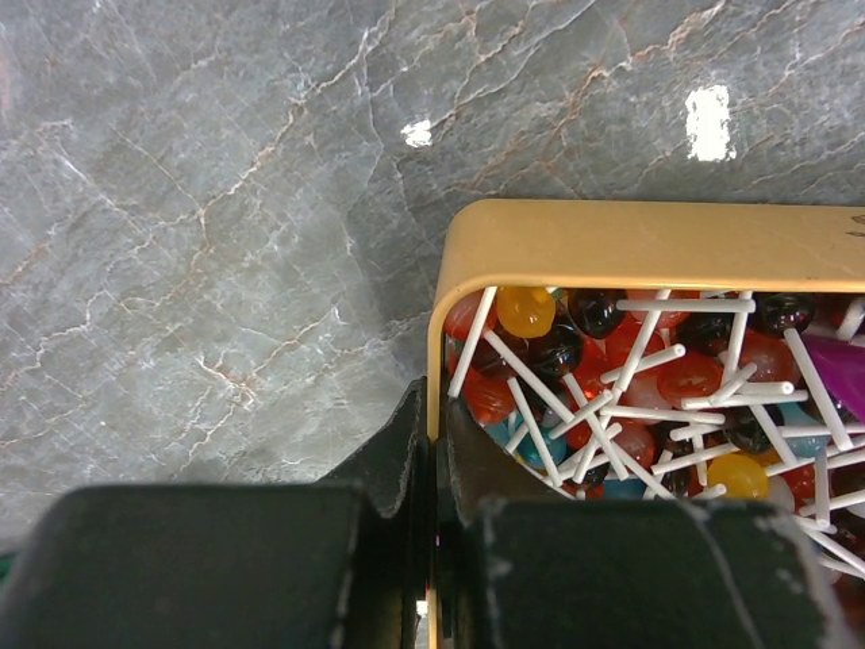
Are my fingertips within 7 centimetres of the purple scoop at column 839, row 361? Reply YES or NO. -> NO
